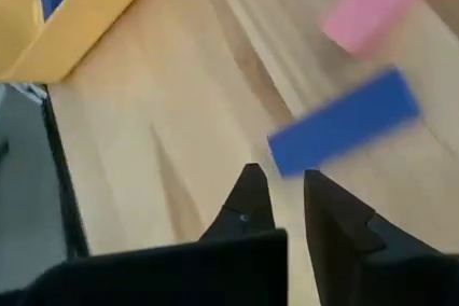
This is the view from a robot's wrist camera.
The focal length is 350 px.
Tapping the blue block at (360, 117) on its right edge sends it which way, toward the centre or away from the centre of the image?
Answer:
toward the centre
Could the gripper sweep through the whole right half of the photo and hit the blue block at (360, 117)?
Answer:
yes
